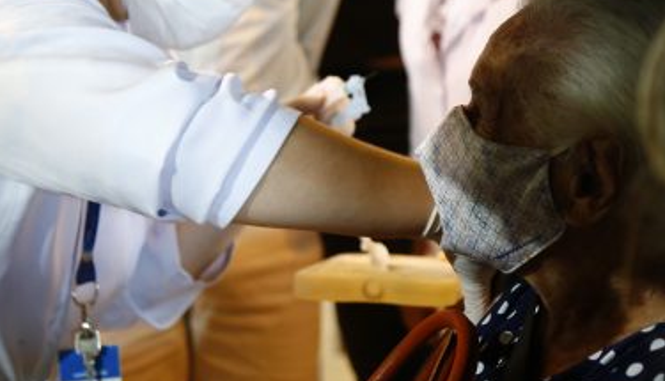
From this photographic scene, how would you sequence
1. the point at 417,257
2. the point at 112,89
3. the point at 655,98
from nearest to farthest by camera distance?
the point at 655,98
the point at 112,89
the point at 417,257

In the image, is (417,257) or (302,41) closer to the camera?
(417,257)

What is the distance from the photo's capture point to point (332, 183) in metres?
1.47

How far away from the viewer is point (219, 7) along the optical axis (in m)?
2.02

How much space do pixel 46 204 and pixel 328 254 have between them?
83.1 inches

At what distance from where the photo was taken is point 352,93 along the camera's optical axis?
202cm

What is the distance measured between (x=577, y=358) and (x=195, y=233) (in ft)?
2.35

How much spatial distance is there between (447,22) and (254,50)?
420 millimetres

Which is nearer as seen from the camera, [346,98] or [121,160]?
[121,160]

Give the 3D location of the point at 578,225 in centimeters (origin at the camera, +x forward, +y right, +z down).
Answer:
(152, 25, 4)

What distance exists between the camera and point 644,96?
0.77 meters

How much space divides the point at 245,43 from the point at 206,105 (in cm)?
180

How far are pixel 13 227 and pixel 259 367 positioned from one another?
69.0 inches

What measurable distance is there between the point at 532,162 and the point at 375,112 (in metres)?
1.47

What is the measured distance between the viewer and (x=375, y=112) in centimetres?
297

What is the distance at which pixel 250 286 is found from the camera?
335cm

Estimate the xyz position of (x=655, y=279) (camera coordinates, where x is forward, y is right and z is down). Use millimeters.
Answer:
(1480, 314, 86)

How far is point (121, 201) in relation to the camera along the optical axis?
1.47 meters

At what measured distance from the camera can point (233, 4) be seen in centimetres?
203

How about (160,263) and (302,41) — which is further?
(302,41)

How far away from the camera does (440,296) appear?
2374mm

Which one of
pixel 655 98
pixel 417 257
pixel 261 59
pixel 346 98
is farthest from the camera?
pixel 261 59

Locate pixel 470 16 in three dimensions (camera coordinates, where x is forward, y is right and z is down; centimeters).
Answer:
(311, 28, -36)
